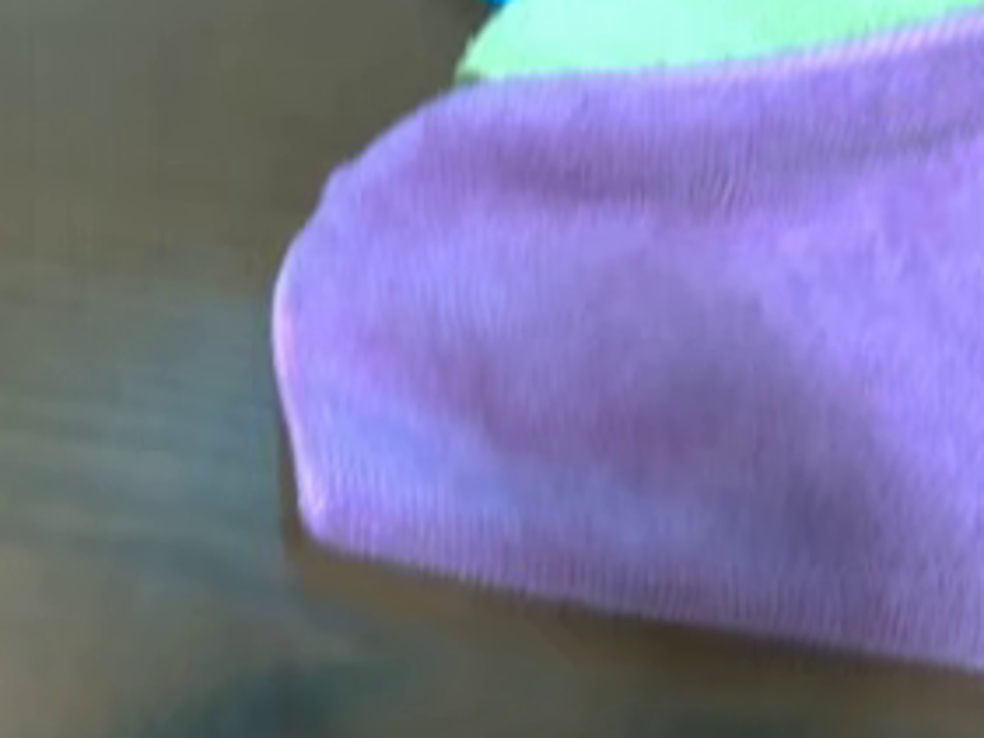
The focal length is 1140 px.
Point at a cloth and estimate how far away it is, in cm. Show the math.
Location: (943, 341)
Edge pixels: (860, 47), (967, 664)
Size in the image = √((967 - 860)² + (664 - 47)²) = 626 px
Real size ≈ 11.2 cm
Distance = focal length × real size / size in the image = 1140 × 11.2 / 626 = 20.4 cm
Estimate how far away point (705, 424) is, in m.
0.20
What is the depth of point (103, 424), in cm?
20.2
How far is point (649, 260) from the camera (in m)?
0.21
